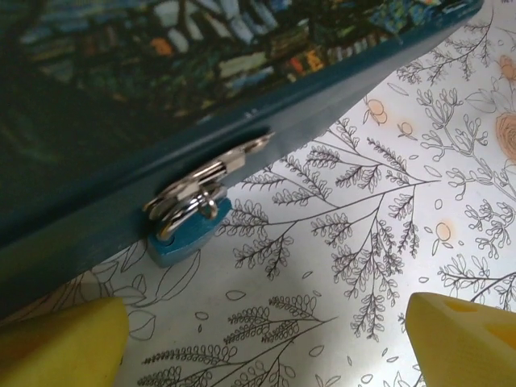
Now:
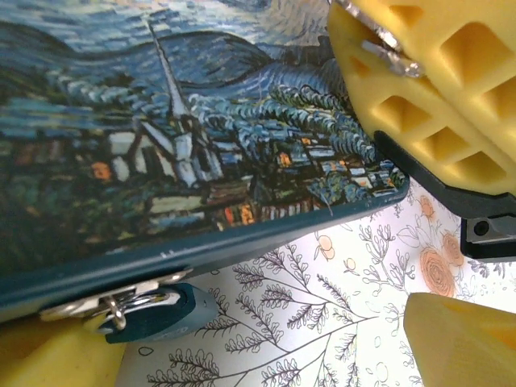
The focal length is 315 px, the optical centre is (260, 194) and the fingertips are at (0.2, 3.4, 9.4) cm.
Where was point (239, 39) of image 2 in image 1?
out of view
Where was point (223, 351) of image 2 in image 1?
[271, 202]
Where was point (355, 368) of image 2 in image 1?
[412, 226]
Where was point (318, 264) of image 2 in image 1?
[368, 127]
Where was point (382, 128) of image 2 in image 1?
out of view
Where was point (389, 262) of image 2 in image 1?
[454, 127]
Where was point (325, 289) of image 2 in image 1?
[377, 151]
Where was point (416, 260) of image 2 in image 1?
[490, 126]
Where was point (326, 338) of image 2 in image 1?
[378, 197]
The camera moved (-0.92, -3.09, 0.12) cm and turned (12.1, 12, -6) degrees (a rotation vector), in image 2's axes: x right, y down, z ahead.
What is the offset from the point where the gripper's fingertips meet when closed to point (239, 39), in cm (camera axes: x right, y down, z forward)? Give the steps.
Match in image 1: out of view, so can't triangulate
Depth: about 7.6 cm
Right of the camera = (x - centre x) * depth / focal length = (239 - 260) * 7.6 / 315 = -0.5 cm
Down from the camera = (y - centre y) * depth / focal length = (39 - 194) * 7.6 / 315 = -3.7 cm
Offset = (right, down, depth) - fingertips = (-0.5, -3.7, 7.6) - (0.2, 3.4, 9.4) = (-0.7, -7.1, -1.8) cm
If I closed now, would that point be between the fingertips? no
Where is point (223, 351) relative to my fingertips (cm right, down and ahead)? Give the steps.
Match in image 1: (271, 202)
Lens distortion: small
Corrected for the turn = (271, 202) rotated by (-12.1, -12, 6) degrees = (199, 268)
Disparity in y = 268 - 351 = -83 px
Pixels from centre = 268 - 194 = 74 px
Depth = (focal length * move down - pixels from centre * move ahead) / disparity = (315 * (-3.09) - 74 * 0.12) / (-83) = (-973.35 - 8.88) / (-83) = -982.23 / (-83) = 11.8 cm
Right of the camera = (x - centre x) * depth / focal length = (223 - 260) * 11.8 / 315 = -1.4 cm
Down from the camera = (y - centre y) * depth / focal length = (351 - 194) * 11.8 / 315 = 5.9 cm
Offset = (right, down, depth) - fingertips = (-1.4, 5.9, 11.8) - (0.2, 3.4, 9.4) = (-1.6, 2.5, 2.4) cm
If I closed now, would that point be between the fingertips? no
